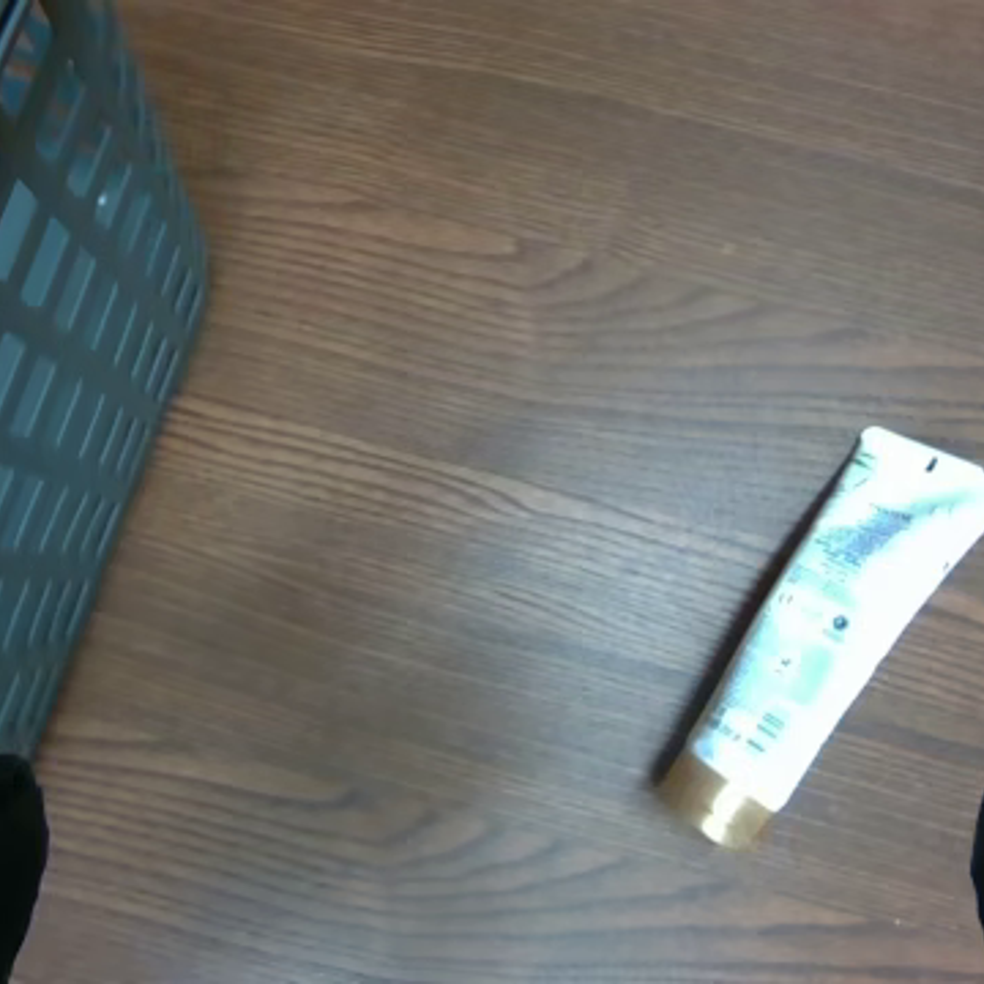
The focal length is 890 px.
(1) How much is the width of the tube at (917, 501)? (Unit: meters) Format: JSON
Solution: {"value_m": 0.056}
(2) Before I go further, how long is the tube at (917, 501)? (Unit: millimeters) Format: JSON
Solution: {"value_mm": 210}
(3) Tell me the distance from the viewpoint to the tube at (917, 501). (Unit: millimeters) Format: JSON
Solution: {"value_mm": 410}
